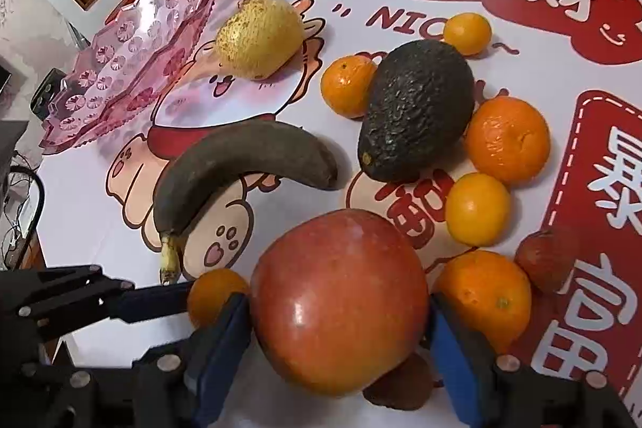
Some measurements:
[request] If you stuck a marker halfway between the dark avocado at pixel [420, 98] and the blackened banana at pixel [278, 149], which side of the marker would the blackened banana at pixel [278, 149] be on, right or left?
[reply] left
[request] When passing the dark avocado at pixel [420, 98] over to the blackened banana at pixel [278, 149], does the object travel leftward in the photo?
[reply] yes
[request] Would the blackened banana at pixel [278, 149] lead if the blackened banana at pixel [278, 149] and the red apple at pixel [337, 291] got reeled in toward the camera together?
[reply] no
